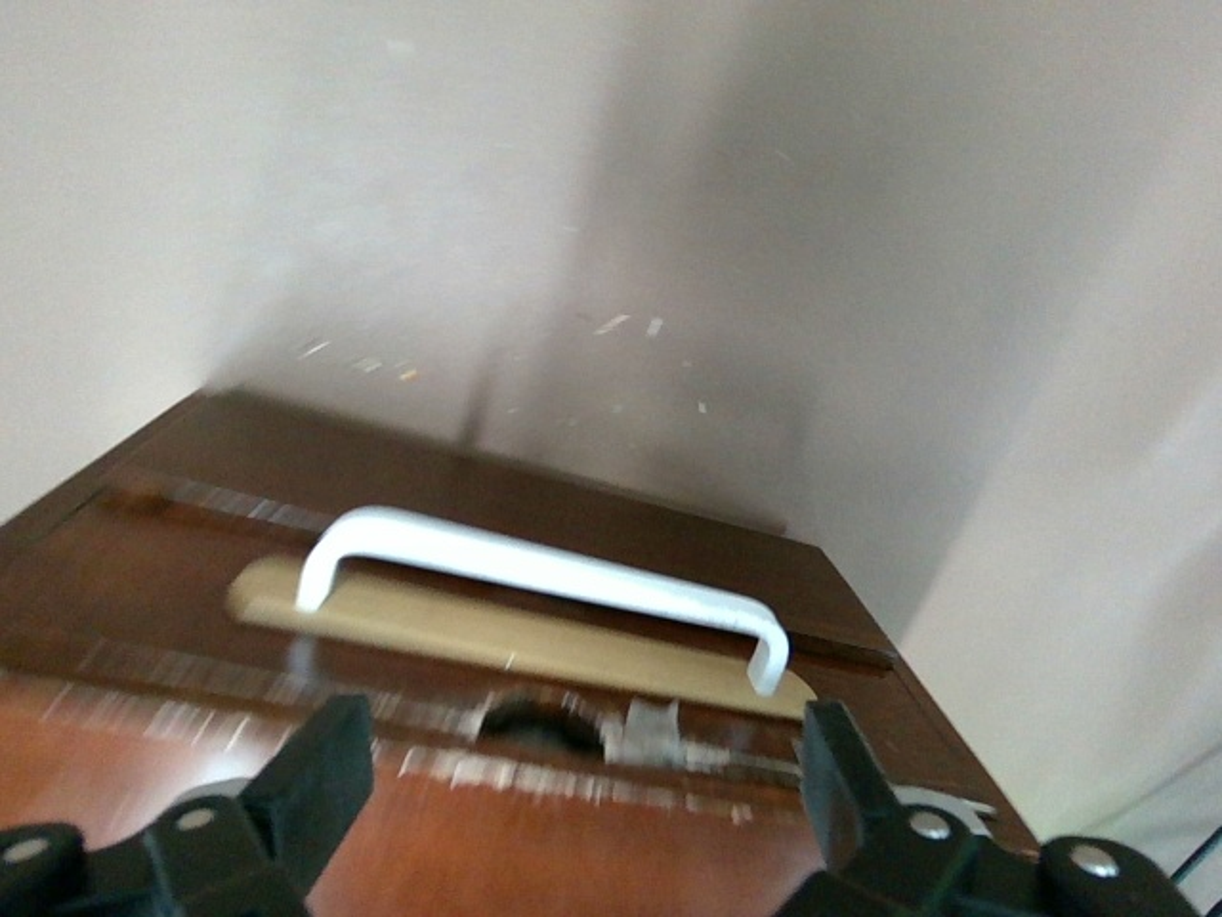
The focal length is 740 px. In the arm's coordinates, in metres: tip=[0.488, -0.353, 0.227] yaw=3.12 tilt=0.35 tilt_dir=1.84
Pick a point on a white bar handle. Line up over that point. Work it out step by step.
White bar handle: at (545, 574)
Spot straight below the gripper: (558, 567)
Gap right in the image ≈ -0.004 m
Gap up in the image ≈ -0.001 m
Image right, in the arm's axes = (cos(yaw), sin(yaw)) = (cos(3.12), sin(3.12)) = (-1.000, 0.022)
Image up, in the arm's axes = (-sin(yaw), cos(yaw)) = (-0.022, -1.000)
Move = gap right × image right + gap up × image up = -0.004 × (-1.000, 0.022) + (-0.001) × (-0.022, -1.000) = (0.004, 0.001) m
Goal = tip + move = (0.488, -0.353) + (0.004, 0.001) = (0.492, -0.352) m
Distance to move = √(0.004² + 0.001²) = 0.004 m
Lined up already (within 0.02 m)? 0.004 < 0.02, so yes
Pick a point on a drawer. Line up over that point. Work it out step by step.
Drawer: at (497, 629)
Spot straight below the gripper: (558, 567)
Gap right in the image ≈ -0.021 m
Gap up in the image ≈ -0.020 m
Image right, in the arm's axes = (cos(yaw), sin(yaw)) = (cos(3.12), sin(3.12)) = (-1.000, 0.022)
Image up, in the arm's axes = (-sin(yaw), cos(yaw)) = (-0.022, -1.000)
Move = gap right × image right + gap up × image up = -0.021 × (-1.000, 0.022) + (-0.020) × (-0.022, -1.000) = (0.021, 0.020) m
Goal = tip + move = (0.488, -0.353) + (0.021, 0.020) = (0.509, -0.333) m
Distance to move = √(0.021² + 0.020²) = 0.029 m
Lined up already (within 0.02 m)? 0.029 ≥ 0.02, so no
